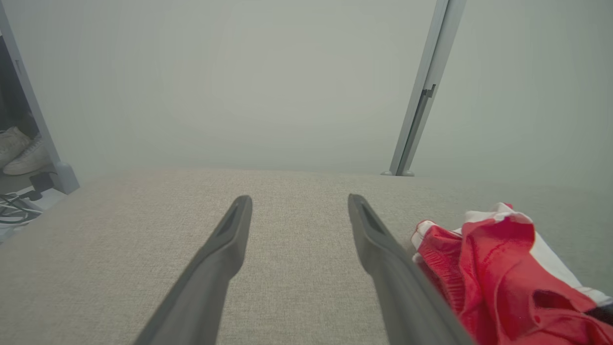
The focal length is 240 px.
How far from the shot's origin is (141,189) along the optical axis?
35.6 centimetres

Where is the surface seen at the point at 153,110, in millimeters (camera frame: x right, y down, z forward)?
(-401, -163, 628)

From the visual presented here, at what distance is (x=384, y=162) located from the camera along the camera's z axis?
76.8 centimetres

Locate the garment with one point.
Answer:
(501, 277)

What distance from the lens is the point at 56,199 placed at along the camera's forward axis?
87.5 cm

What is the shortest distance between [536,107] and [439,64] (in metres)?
0.356

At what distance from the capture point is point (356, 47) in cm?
61.0

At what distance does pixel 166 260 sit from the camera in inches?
9.17

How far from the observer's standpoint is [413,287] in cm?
6.1

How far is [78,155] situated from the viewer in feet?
2.175

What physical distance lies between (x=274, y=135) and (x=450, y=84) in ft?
1.678

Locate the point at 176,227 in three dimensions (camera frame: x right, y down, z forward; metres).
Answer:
(-0.153, 0.064, 0.276)

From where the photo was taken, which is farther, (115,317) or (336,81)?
(336,81)

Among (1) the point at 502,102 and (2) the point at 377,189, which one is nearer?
(2) the point at 377,189

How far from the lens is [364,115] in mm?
691

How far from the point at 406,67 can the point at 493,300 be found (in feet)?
2.051

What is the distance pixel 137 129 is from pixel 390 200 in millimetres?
668

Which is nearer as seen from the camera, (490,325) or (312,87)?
(490,325)
